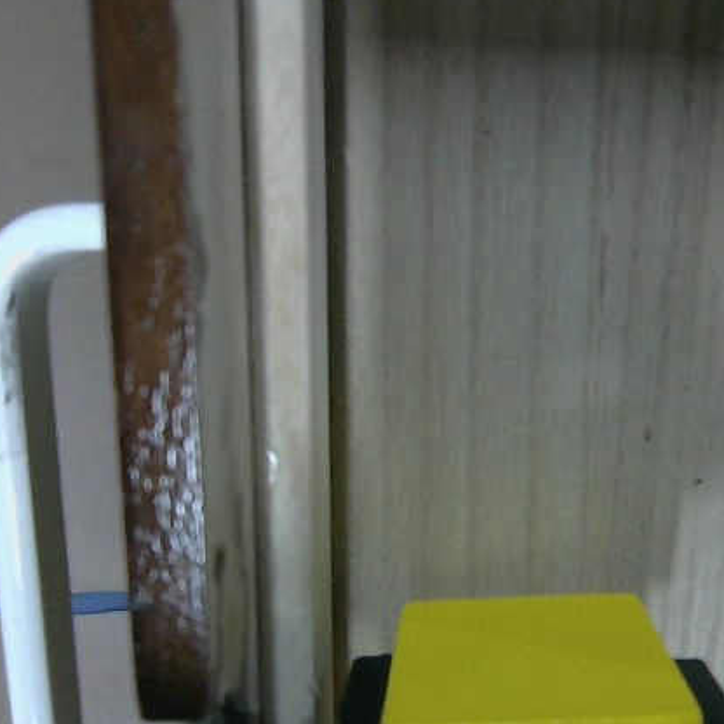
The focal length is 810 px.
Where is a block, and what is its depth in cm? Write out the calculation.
Location: (540, 712)
Edges: (385, 710), (698, 710)
Size in the image = 698 − 385 = 313 px
Real size ≈ 4.8 cm
Distance = focal length × real size ÷ size in the image = 810 × 4.8 ÷ 313 = 12.4 cm
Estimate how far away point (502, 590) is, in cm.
17.3
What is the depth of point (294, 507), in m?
0.12
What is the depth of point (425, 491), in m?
0.17
